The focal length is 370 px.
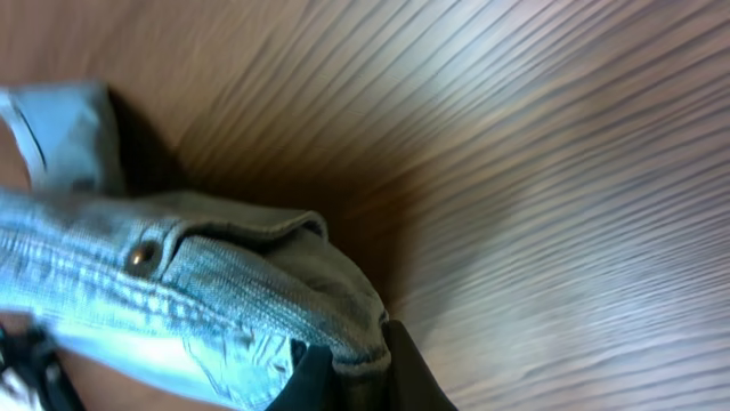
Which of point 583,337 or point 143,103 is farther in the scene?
point 143,103

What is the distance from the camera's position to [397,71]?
21.9cm

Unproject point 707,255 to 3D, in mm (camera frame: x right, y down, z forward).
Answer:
(180, 27, 191)

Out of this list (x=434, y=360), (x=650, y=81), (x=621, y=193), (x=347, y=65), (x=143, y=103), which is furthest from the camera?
(x=143, y=103)

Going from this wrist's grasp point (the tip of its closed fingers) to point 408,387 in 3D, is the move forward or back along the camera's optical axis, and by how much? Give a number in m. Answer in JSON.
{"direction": "back", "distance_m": 0.035}

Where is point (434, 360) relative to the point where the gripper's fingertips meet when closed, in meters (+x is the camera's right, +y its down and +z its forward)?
(0.056, 0.085, 0.188)

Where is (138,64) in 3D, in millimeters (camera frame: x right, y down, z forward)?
(-179, -112, 293)

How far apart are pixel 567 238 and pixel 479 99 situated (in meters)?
0.095

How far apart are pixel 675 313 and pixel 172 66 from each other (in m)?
0.370

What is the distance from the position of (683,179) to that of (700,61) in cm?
5.6

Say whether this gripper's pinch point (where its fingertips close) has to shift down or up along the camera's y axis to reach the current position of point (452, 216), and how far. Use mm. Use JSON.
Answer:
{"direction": "up", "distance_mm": 27}

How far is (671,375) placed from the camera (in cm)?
21.9

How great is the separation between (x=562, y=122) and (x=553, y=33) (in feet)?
0.148

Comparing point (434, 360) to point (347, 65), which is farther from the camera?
point (434, 360)

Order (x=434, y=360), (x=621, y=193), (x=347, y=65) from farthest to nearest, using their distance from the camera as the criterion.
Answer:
(x=434, y=360)
(x=347, y=65)
(x=621, y=193)

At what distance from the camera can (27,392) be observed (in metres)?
0.546

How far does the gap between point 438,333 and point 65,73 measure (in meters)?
0.391

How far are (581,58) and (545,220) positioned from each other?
0.089 meters

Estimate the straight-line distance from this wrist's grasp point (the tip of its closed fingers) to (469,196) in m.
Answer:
0.154

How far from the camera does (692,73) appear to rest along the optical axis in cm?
16.9

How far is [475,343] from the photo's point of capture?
263mm

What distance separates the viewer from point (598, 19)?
0.176 m

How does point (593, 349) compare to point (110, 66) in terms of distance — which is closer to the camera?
point (593, 349)

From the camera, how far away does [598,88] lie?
7.27 inches

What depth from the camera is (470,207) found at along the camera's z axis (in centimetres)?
23.0

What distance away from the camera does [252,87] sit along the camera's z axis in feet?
0.855

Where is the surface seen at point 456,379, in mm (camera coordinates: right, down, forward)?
(72, 134, 280)
